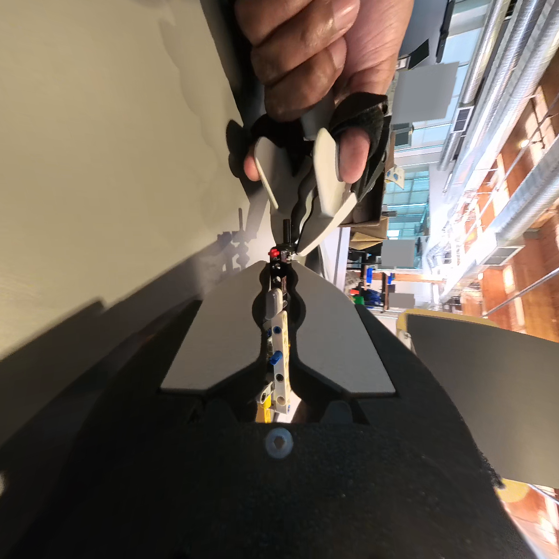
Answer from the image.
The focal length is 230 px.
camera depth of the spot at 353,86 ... 14.6 centimeters
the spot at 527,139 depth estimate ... 378.6 centimeters
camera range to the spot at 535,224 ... 380.6 centimeters
